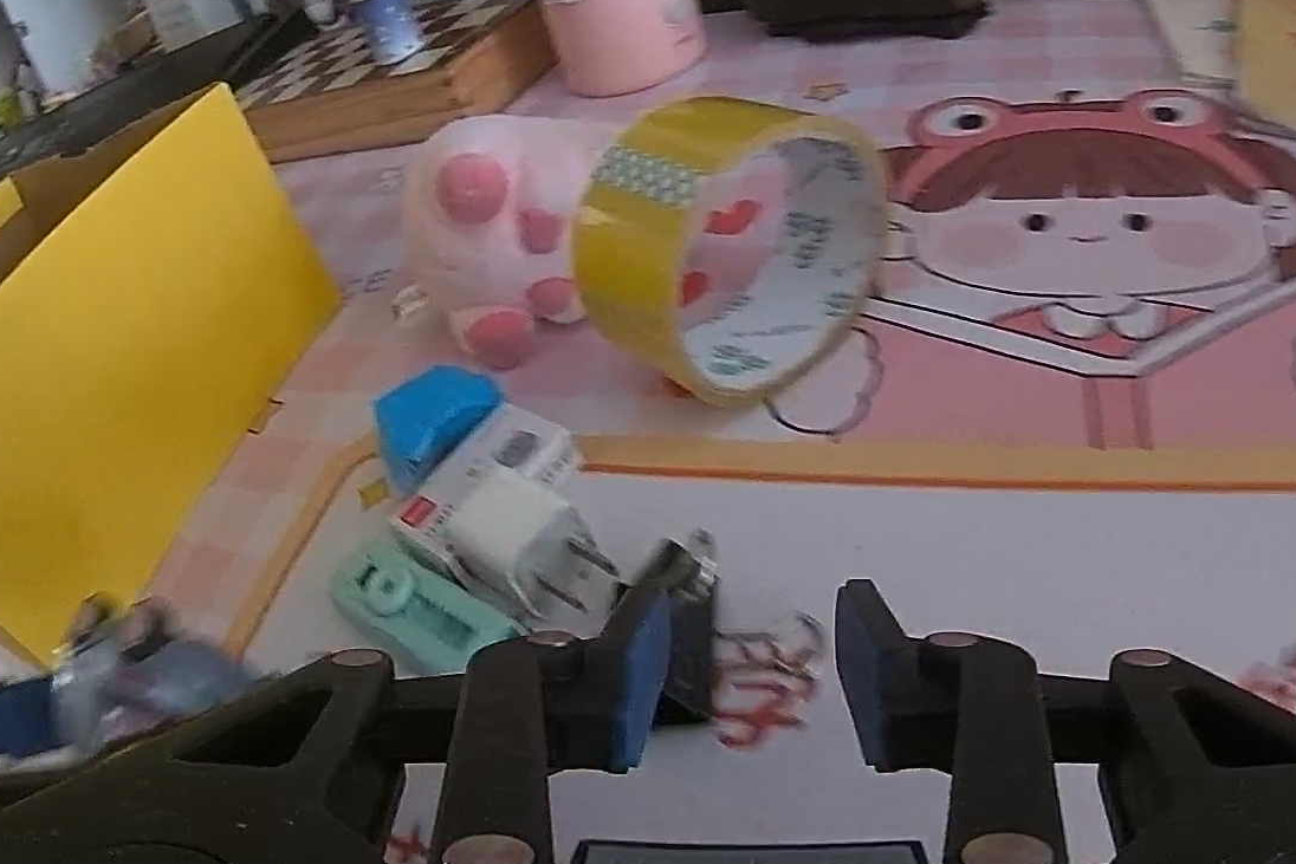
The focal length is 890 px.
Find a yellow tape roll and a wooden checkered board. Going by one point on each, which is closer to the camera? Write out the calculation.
Yellow tape roll: pixel (732, 262), depth ≈ 29.5 cm
Wooden checkered board: pixel (389, 67), depth ≈ 47.1 cm
Comparison: 29.5 < 47.1
Closer to the camera: yellow tape roll
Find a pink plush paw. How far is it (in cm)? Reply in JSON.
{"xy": [478, 233], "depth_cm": 27.0}
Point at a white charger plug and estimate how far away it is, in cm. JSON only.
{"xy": [519, 534], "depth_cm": 21.4}
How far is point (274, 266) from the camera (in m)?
0.33
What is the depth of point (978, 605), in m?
0.20
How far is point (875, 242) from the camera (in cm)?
27.0
